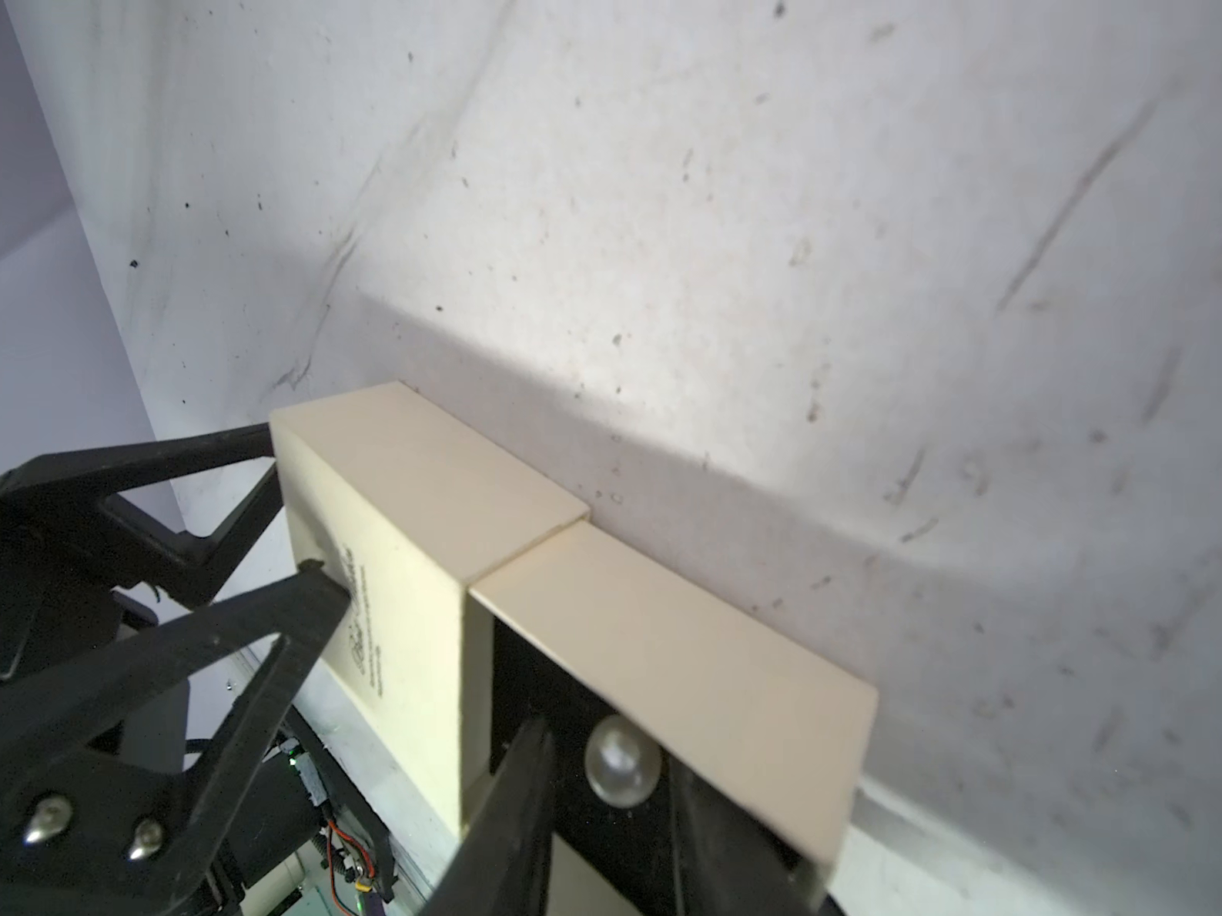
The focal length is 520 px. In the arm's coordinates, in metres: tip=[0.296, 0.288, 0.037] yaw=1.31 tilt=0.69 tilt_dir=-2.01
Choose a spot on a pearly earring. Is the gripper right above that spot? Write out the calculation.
Pearly earring: at (622, 771)
Spot straight below the gripper: (611, 748)
Error right in the picture ≈ 0.006 m
Error up in the picture ≈ 0.004 m
Picture right, in the arm's axes = (cos(yaw), sin(yaw)) = (cos(1.31), sin(1.31)) = (0.258, 0.966)
Picture up, in the arm's axes = (-sin(yaw), cos(yaw)) = (-0.966, 0.258)
Move = error right * picture right + error up * picture up = 0.006 * (0.258, 0.966) + 0.004 * (-0.966, 0.258) = (-0.002, 0.007) m
Goal = tip + move = (0.296, 0.288) + (-0.002, 0.007) = (0.294, 0.295) m
Distance to move = sqrt((-0.002)^2 + 0.007^2) = 0.007 m
Lined up (within 0.02 m)? 0.007 < 0.02, so yes
